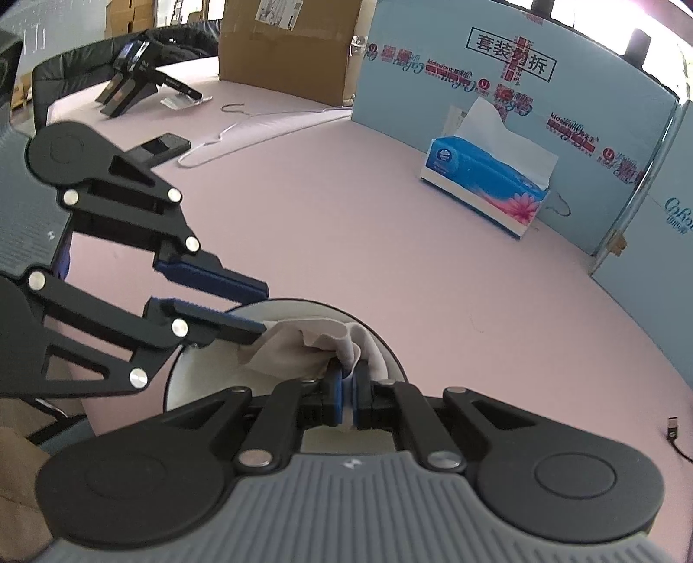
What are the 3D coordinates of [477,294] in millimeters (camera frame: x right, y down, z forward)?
(118, 6, 282)

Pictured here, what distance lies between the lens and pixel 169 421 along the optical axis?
0.068 meters

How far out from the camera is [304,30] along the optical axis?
0.510m

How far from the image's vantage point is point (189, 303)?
125 mm

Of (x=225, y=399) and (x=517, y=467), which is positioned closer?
(x=517, y=467)

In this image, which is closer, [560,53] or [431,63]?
[560,53]

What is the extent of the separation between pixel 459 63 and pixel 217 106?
458mm

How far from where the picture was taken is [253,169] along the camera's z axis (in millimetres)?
369

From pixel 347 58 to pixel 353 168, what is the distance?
1.022ft

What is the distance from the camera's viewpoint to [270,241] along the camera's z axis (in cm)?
28.3

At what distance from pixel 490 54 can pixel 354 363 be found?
46.4 centimetres

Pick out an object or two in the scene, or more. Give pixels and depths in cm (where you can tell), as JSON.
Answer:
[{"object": "cloth", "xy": [303, 346], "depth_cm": 14.0}, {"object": "phone", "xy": [160, 147], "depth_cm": 36.3}, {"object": "brown box", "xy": [286, 52], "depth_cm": 56.4}, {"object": "white hanger", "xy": [242, 125]}, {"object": "small plug", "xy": [671, 427]}, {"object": "blue tissue box", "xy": [484, 186], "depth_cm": 35.5}]

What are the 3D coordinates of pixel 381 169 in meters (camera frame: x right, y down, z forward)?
(0.043, -0.161, 0.418)

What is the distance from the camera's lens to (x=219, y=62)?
2.204ft

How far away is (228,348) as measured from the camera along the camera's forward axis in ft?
0.476

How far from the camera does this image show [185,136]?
419mm

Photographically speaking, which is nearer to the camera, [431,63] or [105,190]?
[105,190]

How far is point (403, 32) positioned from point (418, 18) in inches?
1.48
